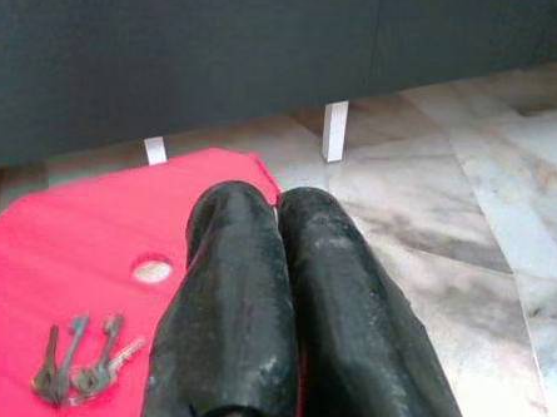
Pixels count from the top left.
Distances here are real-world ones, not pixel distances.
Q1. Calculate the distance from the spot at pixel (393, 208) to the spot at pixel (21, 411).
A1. 88.4 centimetres

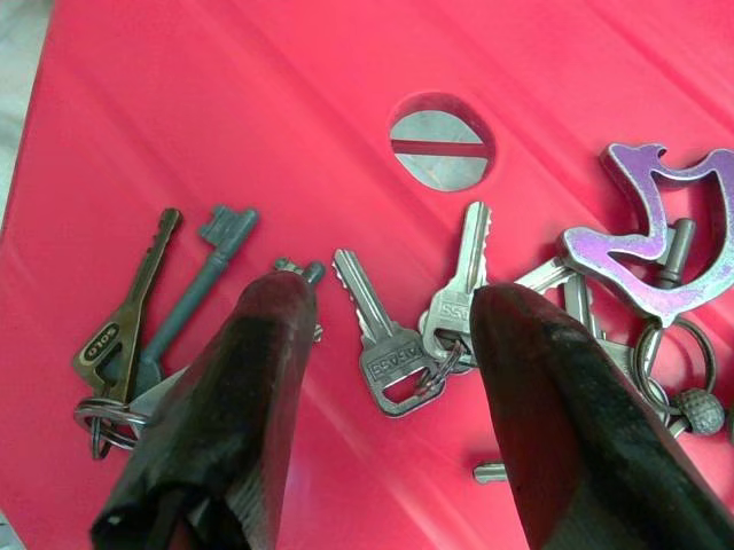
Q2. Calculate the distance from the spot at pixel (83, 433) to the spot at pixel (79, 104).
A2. 9.9 centimetres

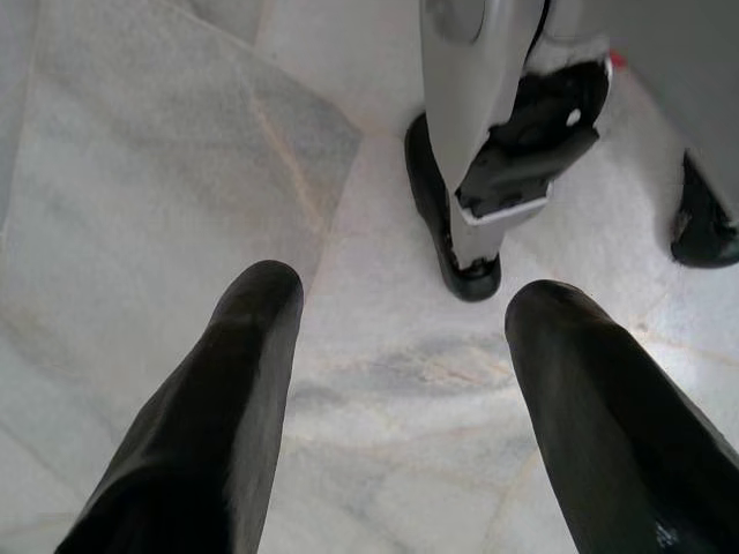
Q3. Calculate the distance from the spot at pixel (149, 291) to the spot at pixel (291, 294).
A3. 50.9 centimetres

